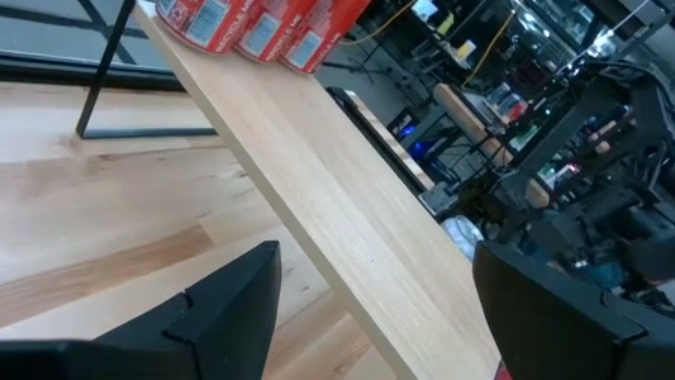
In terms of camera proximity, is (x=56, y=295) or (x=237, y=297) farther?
(x=56, y=295)

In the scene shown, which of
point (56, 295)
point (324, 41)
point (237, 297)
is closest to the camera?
point (237, 297)

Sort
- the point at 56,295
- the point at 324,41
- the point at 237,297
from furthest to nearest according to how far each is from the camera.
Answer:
the point at 324,41 → the point at 56,295 → the point at 237,297

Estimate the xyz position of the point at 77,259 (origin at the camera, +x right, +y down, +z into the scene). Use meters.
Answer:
(-0.207, 0.055, 0.326)

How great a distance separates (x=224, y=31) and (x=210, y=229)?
0.213 meters

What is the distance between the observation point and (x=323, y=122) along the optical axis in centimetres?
41.9

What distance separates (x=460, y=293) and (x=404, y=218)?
3.32 inches

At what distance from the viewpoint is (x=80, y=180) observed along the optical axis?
1.241 feet

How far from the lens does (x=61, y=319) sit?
0.290 metres

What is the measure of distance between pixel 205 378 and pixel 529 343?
2.38 inches

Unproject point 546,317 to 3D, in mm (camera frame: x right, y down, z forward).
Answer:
(38, 23, 75)

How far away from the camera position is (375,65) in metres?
2.633

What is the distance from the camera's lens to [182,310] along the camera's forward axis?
0.067 meters

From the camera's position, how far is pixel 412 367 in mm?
257

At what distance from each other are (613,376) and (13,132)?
18.16 inches

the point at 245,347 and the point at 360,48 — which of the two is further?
the point at 360,48

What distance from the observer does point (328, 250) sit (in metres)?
0.285

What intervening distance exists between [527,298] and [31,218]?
37.2cm

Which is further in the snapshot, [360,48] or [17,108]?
[360,48]

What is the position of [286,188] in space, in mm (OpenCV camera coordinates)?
(-37, -2, 301)

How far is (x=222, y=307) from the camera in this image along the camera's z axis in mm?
69

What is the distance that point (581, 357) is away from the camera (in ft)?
0.217

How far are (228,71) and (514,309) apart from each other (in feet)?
1.054
